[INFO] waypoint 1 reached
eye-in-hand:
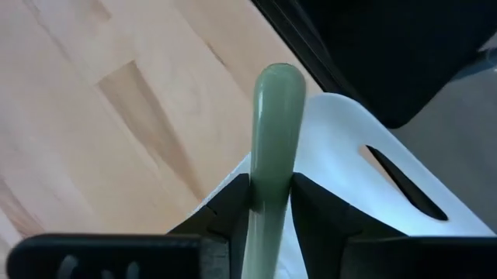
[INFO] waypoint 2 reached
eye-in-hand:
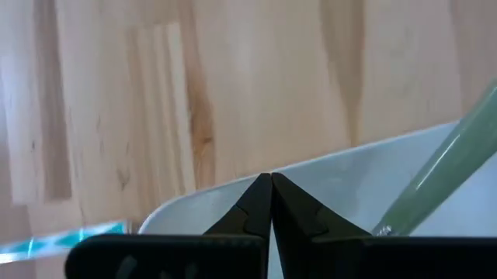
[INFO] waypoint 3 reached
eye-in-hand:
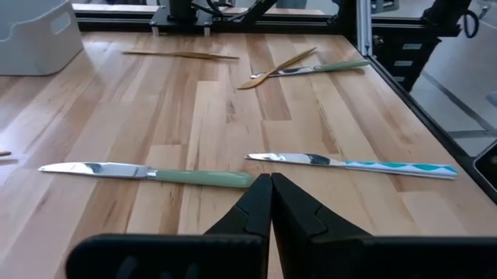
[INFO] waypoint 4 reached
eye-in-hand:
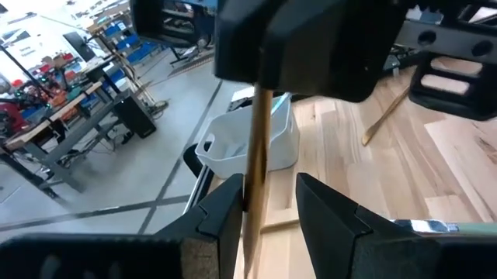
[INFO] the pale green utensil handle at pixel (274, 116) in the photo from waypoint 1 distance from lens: 8.3 cm.
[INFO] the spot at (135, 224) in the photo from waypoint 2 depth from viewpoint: 16.6 cm.
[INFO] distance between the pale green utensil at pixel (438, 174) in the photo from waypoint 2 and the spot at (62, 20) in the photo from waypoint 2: 26.6 cm.
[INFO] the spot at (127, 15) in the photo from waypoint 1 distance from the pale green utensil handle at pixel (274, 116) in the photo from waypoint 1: 16.0 cm.
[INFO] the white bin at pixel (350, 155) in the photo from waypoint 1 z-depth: 18.3 cm.
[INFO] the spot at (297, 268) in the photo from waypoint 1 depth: 16.8 cm.
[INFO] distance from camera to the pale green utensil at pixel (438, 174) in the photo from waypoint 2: 15.2 cm.
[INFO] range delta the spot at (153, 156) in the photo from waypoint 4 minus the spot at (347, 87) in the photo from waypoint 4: 285.1 cm.
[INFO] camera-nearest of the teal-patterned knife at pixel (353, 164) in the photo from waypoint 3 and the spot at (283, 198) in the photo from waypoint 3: The spot at (283, 198) in the photo from waypoint 3.
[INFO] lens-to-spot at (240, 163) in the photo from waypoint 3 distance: 27.9 cm.
